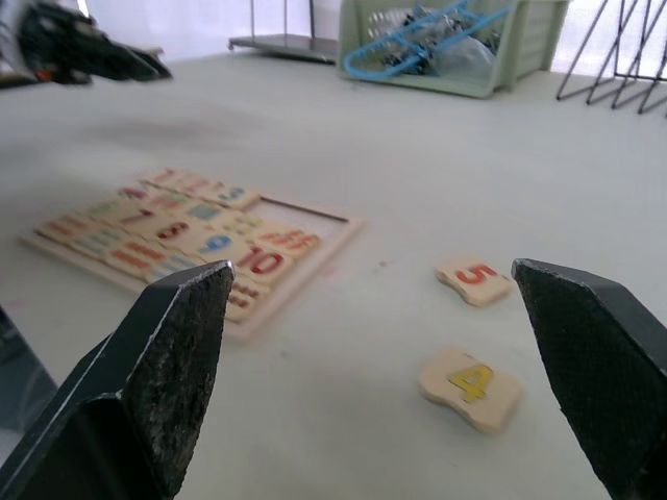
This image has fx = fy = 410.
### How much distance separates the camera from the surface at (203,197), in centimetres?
30.5

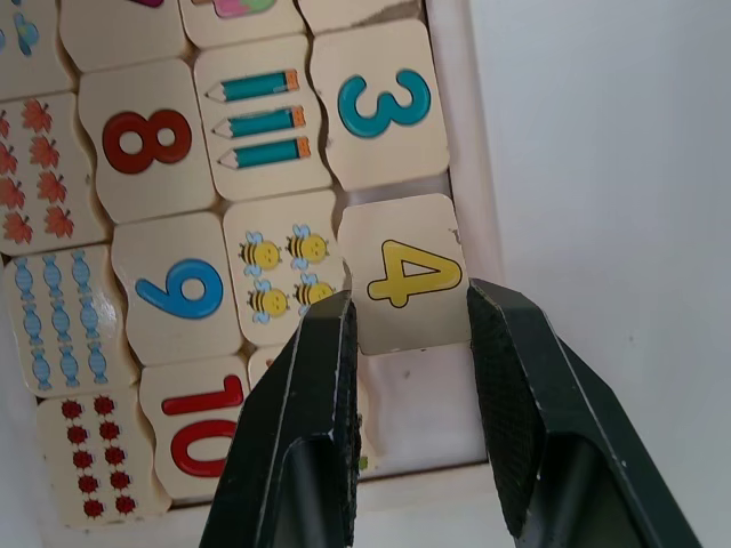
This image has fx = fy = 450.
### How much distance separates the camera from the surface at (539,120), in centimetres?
10.4

